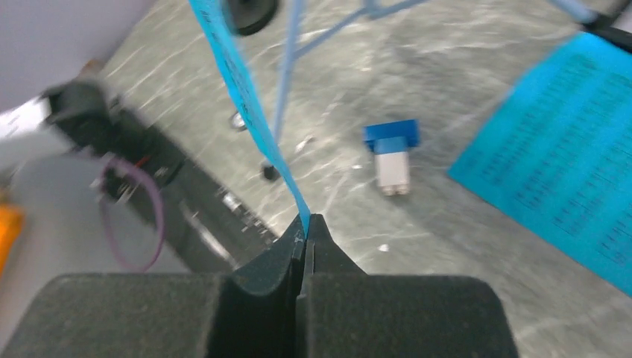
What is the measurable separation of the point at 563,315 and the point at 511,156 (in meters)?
0.161

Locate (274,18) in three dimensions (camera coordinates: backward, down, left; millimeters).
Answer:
(-532, -263, 78)

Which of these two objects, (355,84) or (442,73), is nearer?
(442,73)

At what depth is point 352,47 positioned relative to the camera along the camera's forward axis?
464mm

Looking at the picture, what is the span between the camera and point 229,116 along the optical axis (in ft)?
1.665

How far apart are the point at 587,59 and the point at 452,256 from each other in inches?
10.13

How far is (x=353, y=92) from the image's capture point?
443 millimetres

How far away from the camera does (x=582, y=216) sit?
1.037 ft

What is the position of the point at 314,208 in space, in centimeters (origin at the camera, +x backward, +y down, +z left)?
(-41.8, 4.0, 1.0)

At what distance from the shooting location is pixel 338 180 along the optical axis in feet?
1.368

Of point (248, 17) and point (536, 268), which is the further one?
point (248, 17)

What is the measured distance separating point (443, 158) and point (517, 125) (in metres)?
0.085

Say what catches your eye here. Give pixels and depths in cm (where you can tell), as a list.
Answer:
- blue-white block (391,153): 36.9 cm
- page (238,82)

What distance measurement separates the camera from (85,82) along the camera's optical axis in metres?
0.446

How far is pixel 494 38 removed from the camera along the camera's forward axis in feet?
1.301

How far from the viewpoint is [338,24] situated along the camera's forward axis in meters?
0.483

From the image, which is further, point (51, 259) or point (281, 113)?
point (51, 259)

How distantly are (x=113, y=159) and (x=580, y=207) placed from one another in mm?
666
